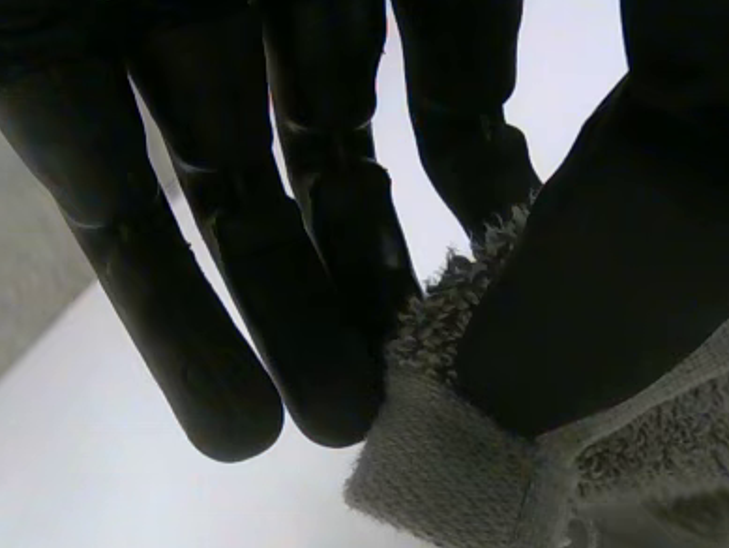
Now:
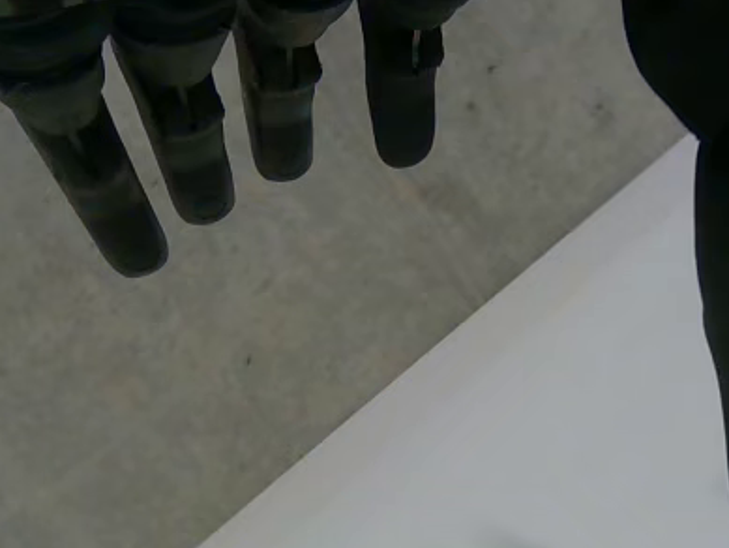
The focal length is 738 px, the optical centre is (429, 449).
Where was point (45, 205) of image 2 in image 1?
out of view
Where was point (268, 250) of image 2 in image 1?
out of view
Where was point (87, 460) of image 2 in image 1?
out of view
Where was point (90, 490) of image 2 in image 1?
out of view
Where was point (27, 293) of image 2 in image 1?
out of view
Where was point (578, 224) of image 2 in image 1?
out of view
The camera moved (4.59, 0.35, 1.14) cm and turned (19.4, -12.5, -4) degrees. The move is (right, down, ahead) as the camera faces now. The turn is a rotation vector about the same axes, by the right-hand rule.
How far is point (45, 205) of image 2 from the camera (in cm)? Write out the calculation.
Same point in image 1: out of view, so can't triangulate
Depth by eye ≈ 58.7 cm
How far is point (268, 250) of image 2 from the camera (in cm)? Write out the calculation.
Same point in image 1: out of view, so can't triangulate
Depth by eye ≈ 64.8 cm
